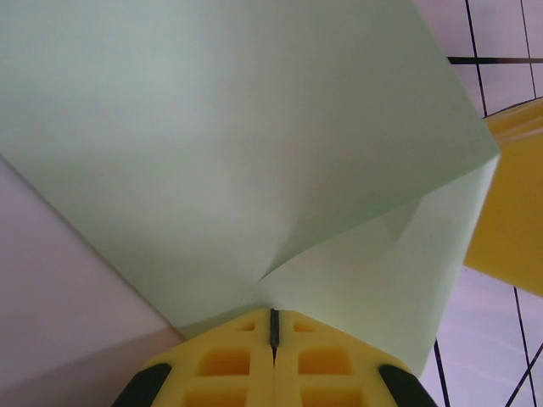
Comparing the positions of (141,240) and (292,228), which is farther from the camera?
(292,228)

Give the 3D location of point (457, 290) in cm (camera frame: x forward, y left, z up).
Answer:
(16.8, -9.5, -4.3)

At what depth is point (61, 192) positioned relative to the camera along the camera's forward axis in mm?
70

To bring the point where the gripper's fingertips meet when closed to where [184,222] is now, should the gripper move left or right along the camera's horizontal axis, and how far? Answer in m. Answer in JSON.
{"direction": "left", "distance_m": 0.023}

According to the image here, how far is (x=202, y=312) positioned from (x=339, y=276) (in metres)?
0.050

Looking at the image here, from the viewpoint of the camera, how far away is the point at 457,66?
18.1 cm

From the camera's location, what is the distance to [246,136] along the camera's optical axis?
0.096 m

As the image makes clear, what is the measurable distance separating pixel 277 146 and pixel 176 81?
3.5 centimetres

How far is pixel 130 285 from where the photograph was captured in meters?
0.077

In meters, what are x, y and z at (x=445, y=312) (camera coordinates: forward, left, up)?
(0.160, -0.085, -0.051)

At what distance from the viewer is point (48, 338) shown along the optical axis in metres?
0.067

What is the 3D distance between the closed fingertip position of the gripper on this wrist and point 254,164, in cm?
4.7

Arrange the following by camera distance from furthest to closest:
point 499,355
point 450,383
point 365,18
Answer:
point 499,355 > point 450,383 > point 365,18

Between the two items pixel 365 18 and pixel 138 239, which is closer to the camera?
pixel 138 239

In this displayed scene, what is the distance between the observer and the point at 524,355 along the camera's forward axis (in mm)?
216

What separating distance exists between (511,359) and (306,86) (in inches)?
8.26

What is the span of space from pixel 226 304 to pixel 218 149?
0.042m

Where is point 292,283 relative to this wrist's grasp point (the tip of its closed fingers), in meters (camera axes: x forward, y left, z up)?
(0.008, -0.005, 0.010)

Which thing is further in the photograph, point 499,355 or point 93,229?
point 499,355

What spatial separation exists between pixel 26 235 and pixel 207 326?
4.6 cm

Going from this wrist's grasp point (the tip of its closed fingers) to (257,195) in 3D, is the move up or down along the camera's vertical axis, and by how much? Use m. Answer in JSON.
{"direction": "up", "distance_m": 0.037}

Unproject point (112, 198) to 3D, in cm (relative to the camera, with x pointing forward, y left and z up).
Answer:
(7.5, 3.5, 0.2)

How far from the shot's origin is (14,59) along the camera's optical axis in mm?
66

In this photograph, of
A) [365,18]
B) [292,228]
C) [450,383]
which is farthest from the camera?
[450,383]

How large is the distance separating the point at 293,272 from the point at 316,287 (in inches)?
0.44

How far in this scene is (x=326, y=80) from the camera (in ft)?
0.389

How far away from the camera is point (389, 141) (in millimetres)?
137
